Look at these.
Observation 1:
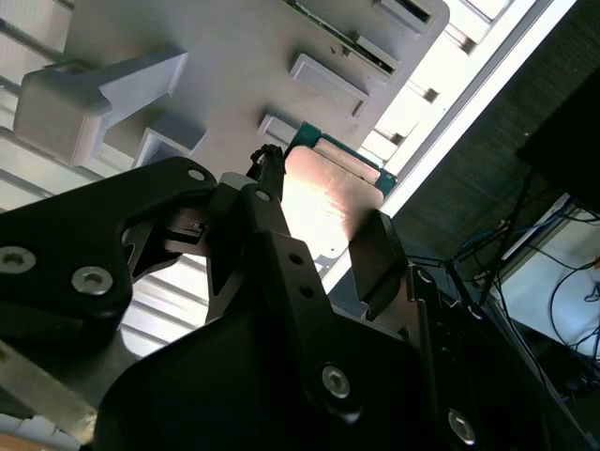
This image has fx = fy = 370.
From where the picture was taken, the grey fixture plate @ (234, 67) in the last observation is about 0.261 metres away.
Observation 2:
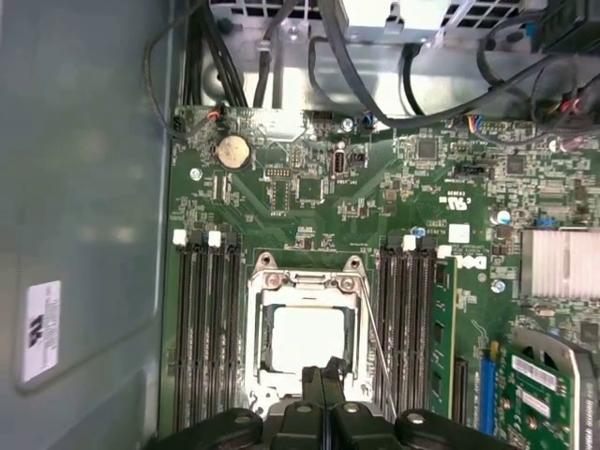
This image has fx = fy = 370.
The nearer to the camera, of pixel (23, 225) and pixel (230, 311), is pixel (23, 225).
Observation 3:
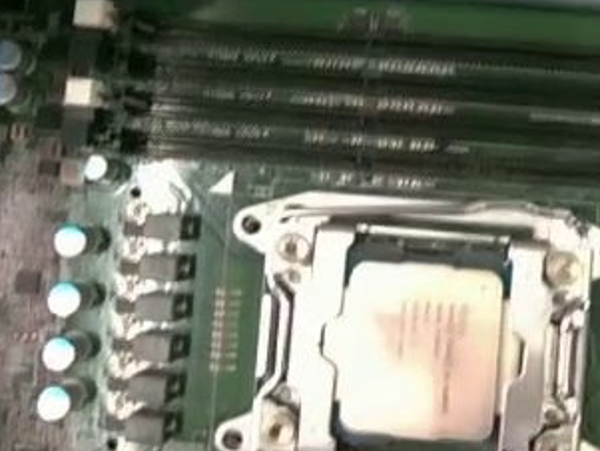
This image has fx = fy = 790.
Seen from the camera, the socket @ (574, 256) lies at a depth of 0.195 metres.
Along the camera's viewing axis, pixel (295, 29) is 0.213 metres out.
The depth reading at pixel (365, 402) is 0.201 metres.
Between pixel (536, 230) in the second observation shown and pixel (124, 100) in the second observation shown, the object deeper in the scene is pixel (536, 230) in the second observation shown.
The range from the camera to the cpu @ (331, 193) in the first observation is 0.155 metres.
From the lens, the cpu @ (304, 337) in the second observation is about 0.227 metres away.
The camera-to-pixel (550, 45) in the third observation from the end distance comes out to 0.993 metres.
